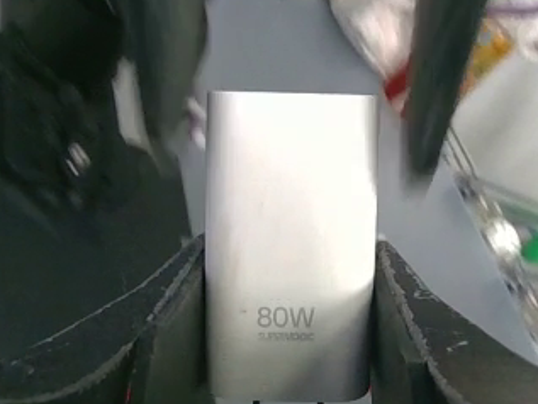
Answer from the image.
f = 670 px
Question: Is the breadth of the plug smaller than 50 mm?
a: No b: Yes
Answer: b: Yes

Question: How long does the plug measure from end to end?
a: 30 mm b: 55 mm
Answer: b: 55 mm

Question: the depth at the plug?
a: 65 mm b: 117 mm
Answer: b: 117 mm

